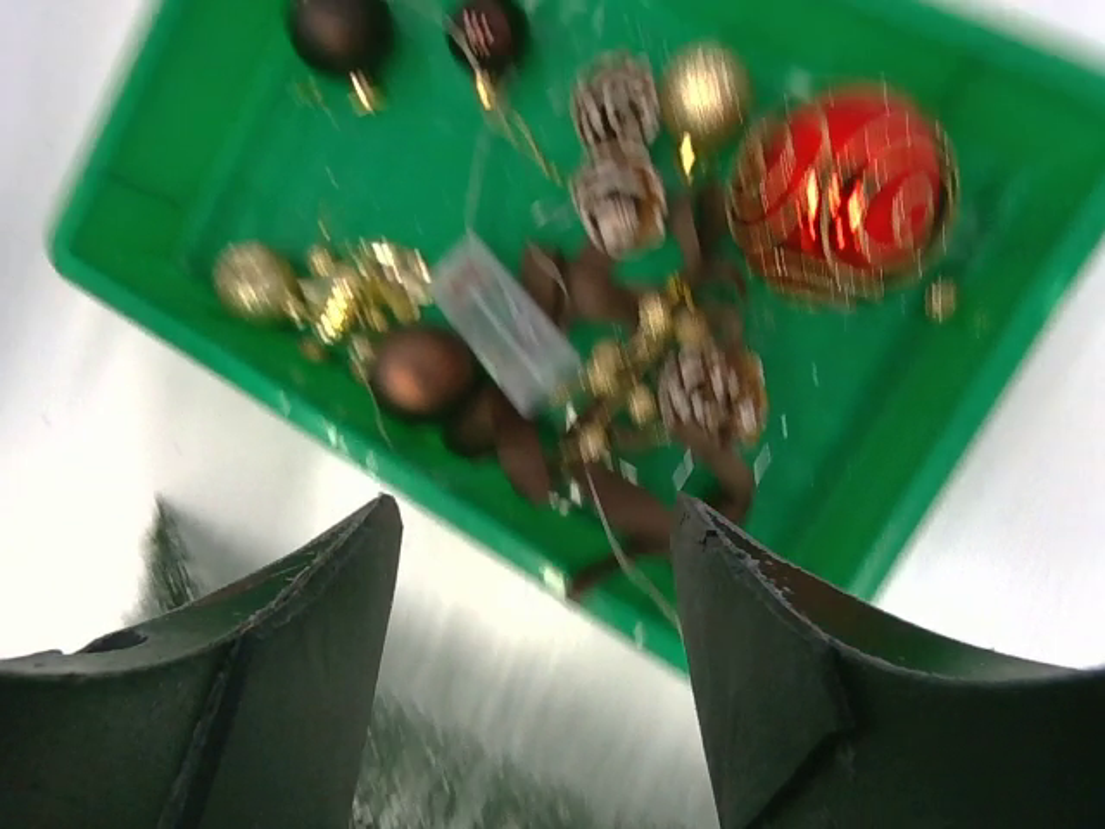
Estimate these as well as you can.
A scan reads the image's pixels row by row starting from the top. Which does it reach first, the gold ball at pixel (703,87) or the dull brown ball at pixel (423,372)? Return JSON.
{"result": "the gold ball"}
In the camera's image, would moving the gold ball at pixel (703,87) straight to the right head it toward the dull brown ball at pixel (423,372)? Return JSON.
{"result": "no"}
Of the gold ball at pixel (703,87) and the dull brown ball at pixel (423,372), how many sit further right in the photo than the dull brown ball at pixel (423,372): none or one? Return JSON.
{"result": "one"}
